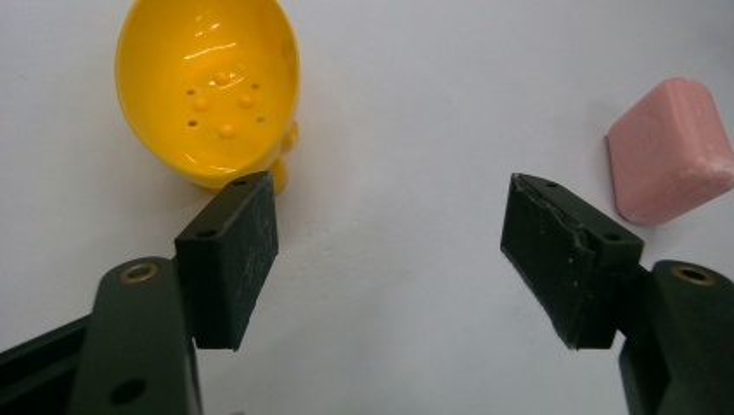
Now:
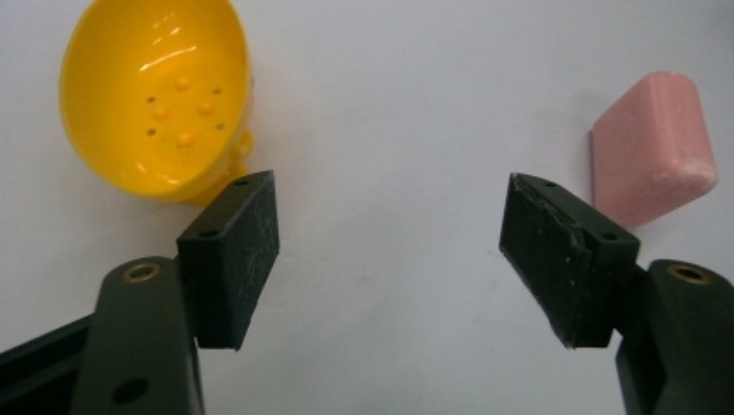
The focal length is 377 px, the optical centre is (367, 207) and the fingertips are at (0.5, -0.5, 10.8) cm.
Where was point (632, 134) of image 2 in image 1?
[652, 135]
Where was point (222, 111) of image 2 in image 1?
[262, 105]
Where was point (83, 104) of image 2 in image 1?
[133, 91]
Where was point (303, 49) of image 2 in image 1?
[331, 52]
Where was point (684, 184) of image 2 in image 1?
[710, 180]
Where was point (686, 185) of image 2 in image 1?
[712, 182]
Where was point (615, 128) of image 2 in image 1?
[633, 131]
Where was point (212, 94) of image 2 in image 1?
[251, 88]
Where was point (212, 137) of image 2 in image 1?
[253, 129]
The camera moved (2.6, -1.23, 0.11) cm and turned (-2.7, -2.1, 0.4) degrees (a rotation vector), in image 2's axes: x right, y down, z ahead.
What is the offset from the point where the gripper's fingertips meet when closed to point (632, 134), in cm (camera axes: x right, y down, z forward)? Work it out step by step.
Same point in image 1: (652, 135)
Lens distortion: small
Corrected for the turn = (652, 135) rotated by (2.7, 2.1, -0.4) degrees = (677, 112)
Shift in x = 677 - 632 = 45 px
Pixels from centre = 677 - 367 = 310 px
Depth = (focal length * move right - pixels from centre * move ahead) / shift = (377 * 2.6 - 310 * 0.11) / 45 = (980.2 - 34.1) / 45 = 946.1 / 45 = 21.0 cm
Right of the camera ≈ 14.9 cm
Down from the camera ≈ -4.2 cm
Offset = (right, down, depth) - fingertips = (14.9, -4.2, 21.0) - (0.5, -0.5, 10.8) = (14.4, -3.7, 10.2) cm
Between the fingers? no
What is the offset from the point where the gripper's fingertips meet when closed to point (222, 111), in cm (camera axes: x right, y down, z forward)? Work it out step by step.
Same point in image 1: (262, 105)
Lens distortion: small
Corrected for the turn = (262, 105) rotated by (2.7, 2.1, -0.4) degrees = (275, 87)
Shift in x = 275 - 222 = 53 px
Pixels from centre = 275 - 367 = -92 px
Depth = (focal length * move right - pixels from centre * move ahead) / shift = (377 * 2.6 - (-92) * 0.11) / 53 = (980.2 - (-10.12)) / 53 = 990.32 / 53 = 18.7 cm
Right of the camera = (x - centre x) * depth / focal length = (222 - 367) * 18.7 / 377 = -7.2 cm
Down from the camera = (y - centre y) * depth / focal length = (111 - 207) * 18.7 / 377 = -4.8 cm
Offset = (right, down, depth) - fingertips = (-7.2, -4.8, 18.7) - (0.5, -0.5, 10.8) = (-7.7, -4.3, 7.9) cm
Between the fingers? no
